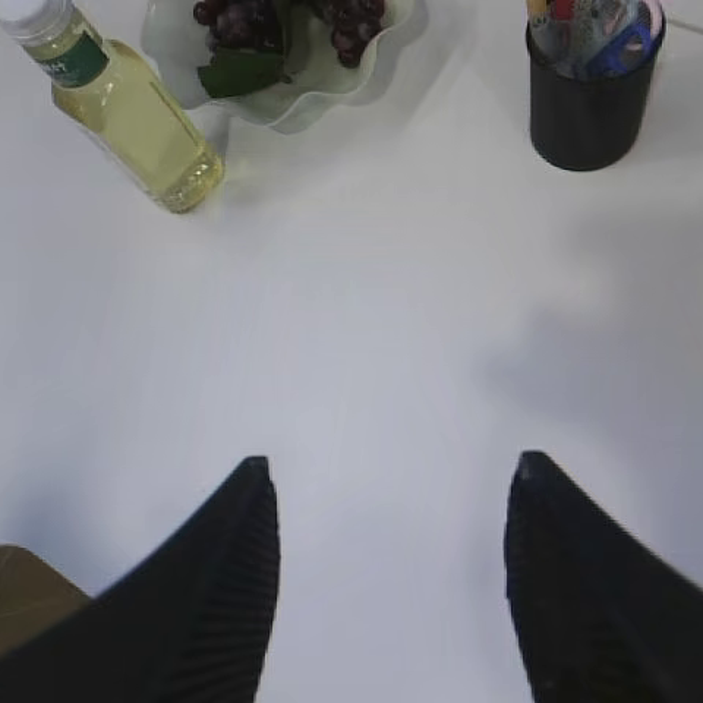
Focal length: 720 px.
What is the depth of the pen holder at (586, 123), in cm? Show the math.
Actual span ≈ 7.6 cm
Edges: (530, 100), (647, 95)
Span in the image = √((647 − 530)² + (100 − 95)²) = 117 px
Depth = focal length × actual span / span in the image = 720 × 7.6 / 117 = 46.8 cm
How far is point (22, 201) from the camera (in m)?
0.621
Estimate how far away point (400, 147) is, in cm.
56.2
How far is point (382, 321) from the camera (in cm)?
51.8
